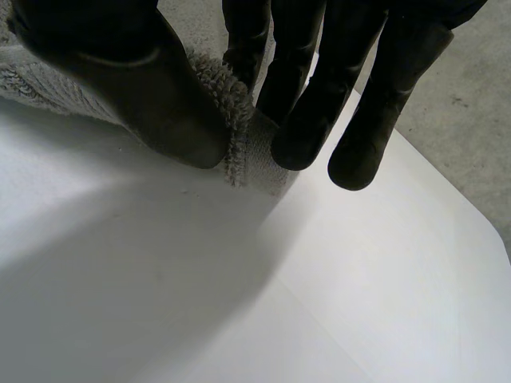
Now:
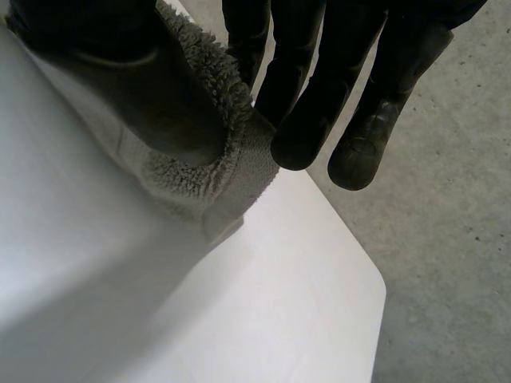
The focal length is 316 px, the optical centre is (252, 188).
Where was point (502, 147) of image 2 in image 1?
out of view
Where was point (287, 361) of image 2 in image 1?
[448, 328]
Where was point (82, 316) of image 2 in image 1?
[179, 274]
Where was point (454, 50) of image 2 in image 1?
out of view
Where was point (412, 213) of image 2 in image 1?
out of view
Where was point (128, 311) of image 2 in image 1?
[242, 266]
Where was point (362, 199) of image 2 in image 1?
[455, 134]
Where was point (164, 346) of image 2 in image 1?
[303, 316]
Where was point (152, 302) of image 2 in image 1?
[270, 252]
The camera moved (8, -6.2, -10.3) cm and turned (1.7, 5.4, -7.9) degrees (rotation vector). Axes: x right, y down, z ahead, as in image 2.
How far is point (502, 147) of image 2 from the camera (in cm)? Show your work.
In image 1: out of view, so can't triangulate
Depth by eye ≈ 57.6 cm
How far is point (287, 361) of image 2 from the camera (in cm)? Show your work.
In image 1: (448, 328)
Lens distortion: small
Without the rotation = (448, 328) rotated by (-1.7, -5.4, 7.9) degrees = (391, 355)
Parallax in x = 391 - 287 = 104 px
Pixels from centre = 391 - 252 = 139 px
Depth = (focal length · move right - pixels from centre · move ahead) / parallax = (316 · 8 - 139 · (-10.3)) / 104 = (2528 - (-1431.7)) / 104 = 3959.7 / 104 = 38.1 cm
